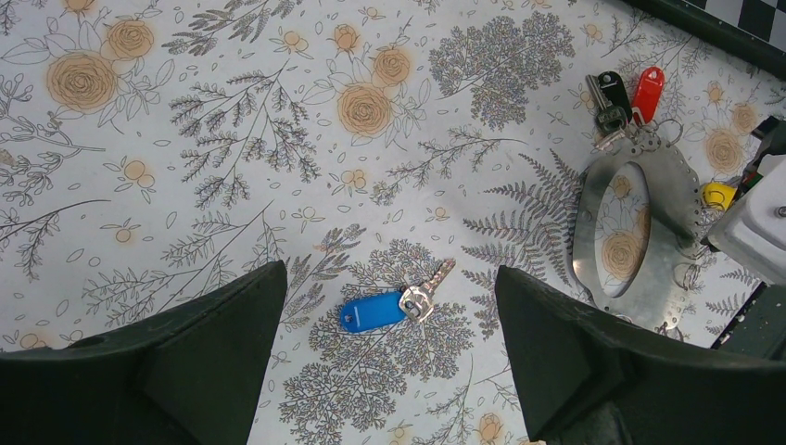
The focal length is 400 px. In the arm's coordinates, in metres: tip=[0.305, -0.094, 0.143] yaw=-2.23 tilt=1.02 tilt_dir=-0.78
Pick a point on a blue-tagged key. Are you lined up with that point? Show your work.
Blue-tagged key: pixel (377, 311)
Going straight down, the gripper lands at: (353, 278)
Gap right in the image ~ 0.017 m
Gap up in the image ~ -0.021 m
Image right, in the arm's axes = (cos(yaw), sin(yaw)) = (cos(-2.23), sin(-2.23)) = (-0.612, -0.790)
Image up, in the arm's axes = (-sin(yaw), cos(yaw)) = (0.790, -0.612)
Move = gap right * image right + gap up * image up = 0.017 * (-0.612, -0.790) + (-0.021) * (0.790, -0.612) = (-0.027, -0.001) m
Goal = tip + move = (0.305, -0.094) + (-0.027, -0.001) = (0.278, -0.095) m
Distance to move = sqrt((-0.027)**2 + (-0.001)**2) = 0.027 m
Lined up (within 0.02 m)? 0.027 >= 0.02, so no
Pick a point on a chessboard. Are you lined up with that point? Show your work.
Chessboard: pixel (741, 25)
Going straight down, the gripper lands at: (353, 278)
Gap right in the image ~ 0.333 m
Gap up in the image ~ 0.221 m
Image right, in the arm's axes = (cos(yaw), sin(yaw)) = (cos(-2.23), sin(-2.23)) = (-0.612, -0.790)
Image up, in the arm's axes = (-sin(yaw), cos(yaw)) = (0.790, -0.612)
Move = gap right * image right + gap up * image up = 0.333 * (-0.612, -0.790) + 0.221 * (0.790, -0.612) = (-0.029, -0.398) m
Goal = tip + move = (0.305, -0.094) + (-0.029, -0.398) = (0.276, -0.492) m
Distance to move = sqrt((-0.029)**2 + (-0.398)**2) = 0.399 m
Lined up (within 0.02 m)? 0.399 >= 0.02, so no
